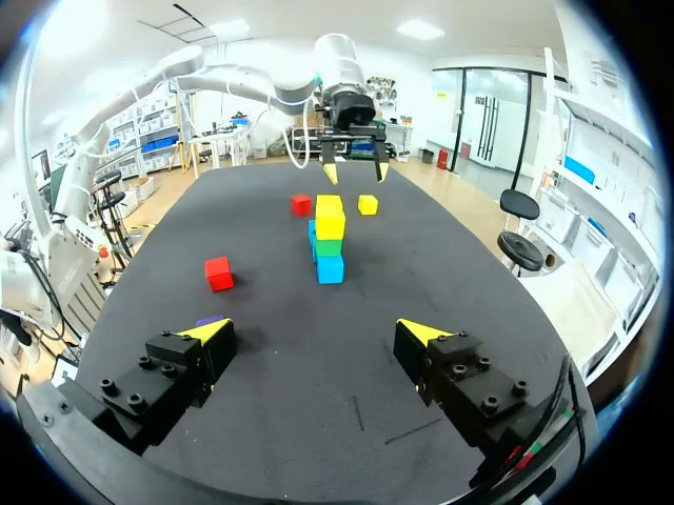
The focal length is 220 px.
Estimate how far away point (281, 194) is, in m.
0.52
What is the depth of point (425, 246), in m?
0.36
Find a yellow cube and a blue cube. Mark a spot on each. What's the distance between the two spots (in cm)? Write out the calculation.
Yellow cube: at (331, 220), depth ≈ 24.4 cm
Blue cube: at (331, 265), depth ≈ 27.0 cm
Gap in the image plane ≈ 5.2 cm
Depth gap = 27.0 - 24.4 = 2.6 cm
Total distance = sqrt(gap in the image plane^2 + depth gap^2) = sqrt(5.2^2 + 2.6^2) = 5.8 cm
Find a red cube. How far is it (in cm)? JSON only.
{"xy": [218, 274], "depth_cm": 24.6}
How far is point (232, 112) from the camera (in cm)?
337.8
